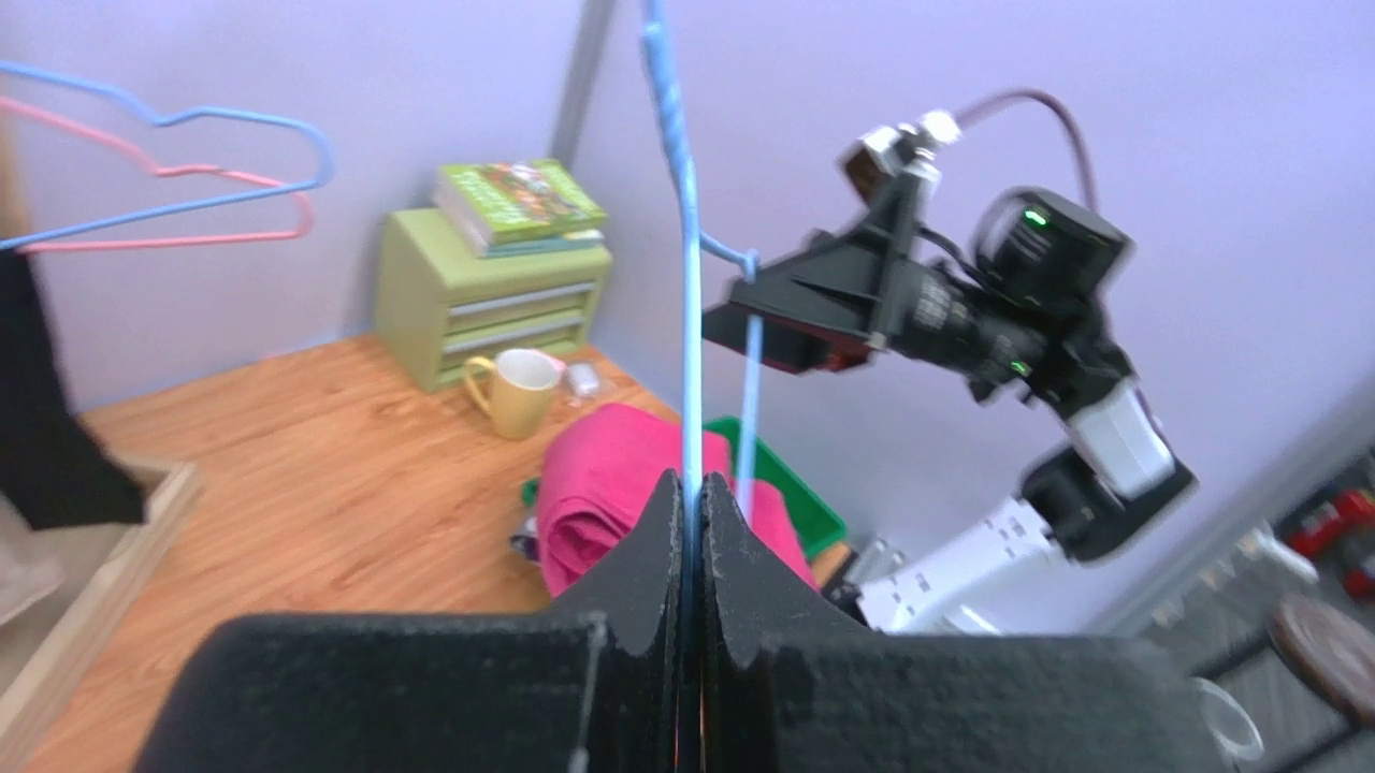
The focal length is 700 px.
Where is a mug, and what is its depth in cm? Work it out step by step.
Position in the image: (527, 372)
Edge pixels: (506, 350), (524, 438)
Apparent span = √((524 - 506)² + (438 - 350)²) = 90 px
Actual span ≈ 12.0 cm
Distance = focal length × actual span / apparent span = 700 × 12.0 / 90 = 93.3 cm
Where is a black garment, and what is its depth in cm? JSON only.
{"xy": [64, 484], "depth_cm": 47.6}
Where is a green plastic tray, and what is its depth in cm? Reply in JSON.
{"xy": [819, 524], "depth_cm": 95.4}
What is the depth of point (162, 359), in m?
0.79
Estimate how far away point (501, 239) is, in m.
0.89
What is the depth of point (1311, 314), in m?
0.66
